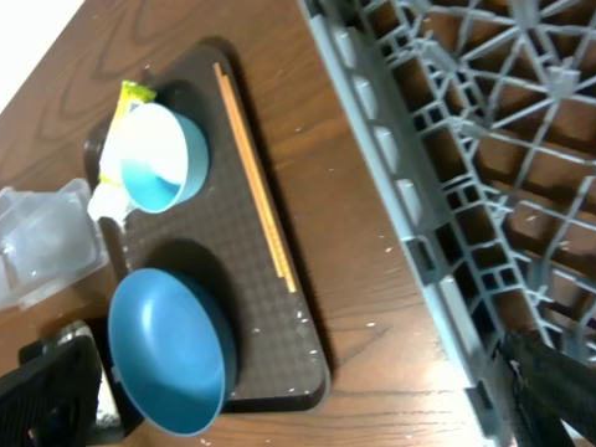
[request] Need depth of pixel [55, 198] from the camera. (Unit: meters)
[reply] 0.582 meters or so.
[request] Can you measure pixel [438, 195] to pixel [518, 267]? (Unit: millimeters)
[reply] Just about 76 millimeters.
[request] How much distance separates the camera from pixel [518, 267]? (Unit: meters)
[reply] About 0.293 meters.
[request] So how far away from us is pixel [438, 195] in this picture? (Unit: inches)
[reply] The depth is 12.1 inches.
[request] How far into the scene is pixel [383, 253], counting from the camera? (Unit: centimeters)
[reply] 36.5 centimeters or so.
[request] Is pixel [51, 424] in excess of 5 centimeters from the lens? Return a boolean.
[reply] true
